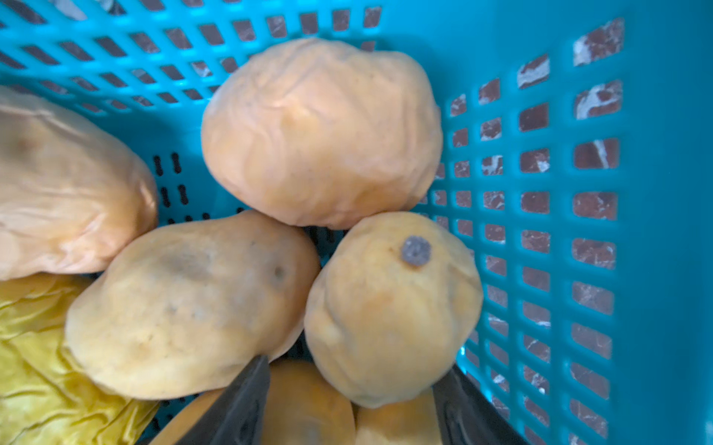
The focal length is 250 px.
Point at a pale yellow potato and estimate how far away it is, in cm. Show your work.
Pixel: (78, 187)
Edges: (78, 115), (78, 273)
Apparent size = 273 - 115 = 158 px
Physical size: about 5.7 cm
Depth = focal length * physical size / apparent size = 250 * 5.7 / 158 = 9.0 cm
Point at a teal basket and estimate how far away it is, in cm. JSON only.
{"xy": [570, 189], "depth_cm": 6.9}
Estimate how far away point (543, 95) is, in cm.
7.0
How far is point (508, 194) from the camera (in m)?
0.09
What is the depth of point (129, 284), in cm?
8.5
